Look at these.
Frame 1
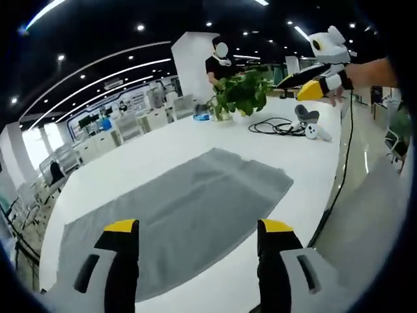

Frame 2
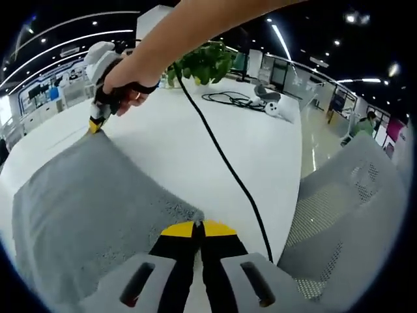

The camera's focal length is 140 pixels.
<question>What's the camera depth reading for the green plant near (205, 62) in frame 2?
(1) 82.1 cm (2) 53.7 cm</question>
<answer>2</answer>
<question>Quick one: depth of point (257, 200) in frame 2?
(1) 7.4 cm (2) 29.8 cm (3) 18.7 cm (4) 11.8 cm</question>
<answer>3</answer>
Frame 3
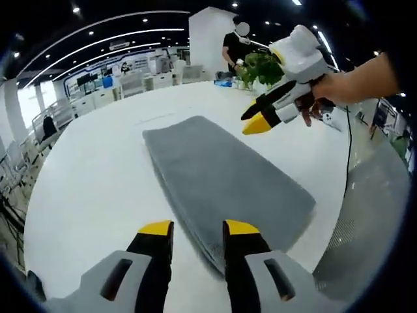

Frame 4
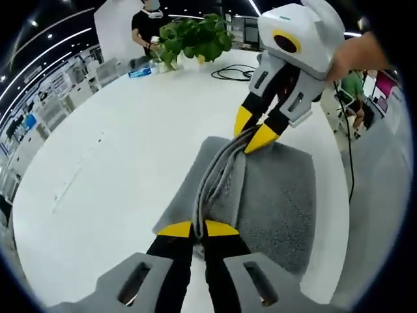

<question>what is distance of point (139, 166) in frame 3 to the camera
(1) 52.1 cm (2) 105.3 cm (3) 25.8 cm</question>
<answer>3</answer>
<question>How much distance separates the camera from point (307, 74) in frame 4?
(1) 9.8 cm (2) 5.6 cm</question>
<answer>1</answer>
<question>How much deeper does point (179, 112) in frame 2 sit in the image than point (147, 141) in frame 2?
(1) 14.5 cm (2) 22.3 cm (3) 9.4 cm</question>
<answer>1</answer>
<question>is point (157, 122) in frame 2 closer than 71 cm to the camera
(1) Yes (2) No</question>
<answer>1</answer>
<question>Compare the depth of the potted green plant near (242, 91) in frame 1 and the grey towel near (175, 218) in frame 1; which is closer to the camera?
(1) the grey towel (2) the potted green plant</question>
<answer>1</answer>
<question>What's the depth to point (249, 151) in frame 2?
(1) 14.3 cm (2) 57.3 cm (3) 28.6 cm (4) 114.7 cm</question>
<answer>3</answer>
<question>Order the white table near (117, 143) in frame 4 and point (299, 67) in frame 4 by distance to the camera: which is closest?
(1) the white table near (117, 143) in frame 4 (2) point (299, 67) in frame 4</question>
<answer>2</answer>
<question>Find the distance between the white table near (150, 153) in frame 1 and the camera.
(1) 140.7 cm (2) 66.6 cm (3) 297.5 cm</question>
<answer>2</answer>
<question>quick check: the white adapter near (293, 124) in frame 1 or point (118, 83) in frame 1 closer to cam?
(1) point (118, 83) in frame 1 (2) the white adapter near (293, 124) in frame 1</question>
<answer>2</answer>
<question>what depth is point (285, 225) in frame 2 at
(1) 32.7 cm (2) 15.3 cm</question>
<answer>2</answer>
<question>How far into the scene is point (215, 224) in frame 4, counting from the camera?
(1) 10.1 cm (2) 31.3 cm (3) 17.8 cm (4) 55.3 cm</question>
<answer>1</answer>
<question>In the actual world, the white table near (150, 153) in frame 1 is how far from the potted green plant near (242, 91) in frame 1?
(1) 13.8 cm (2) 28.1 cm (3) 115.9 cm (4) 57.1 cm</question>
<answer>4</answer>
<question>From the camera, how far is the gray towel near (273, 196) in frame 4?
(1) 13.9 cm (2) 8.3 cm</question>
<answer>1</answer>
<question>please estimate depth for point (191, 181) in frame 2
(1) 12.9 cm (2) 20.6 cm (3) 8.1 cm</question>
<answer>2</answer>
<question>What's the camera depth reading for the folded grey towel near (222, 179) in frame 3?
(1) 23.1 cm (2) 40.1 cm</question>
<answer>1</answer>
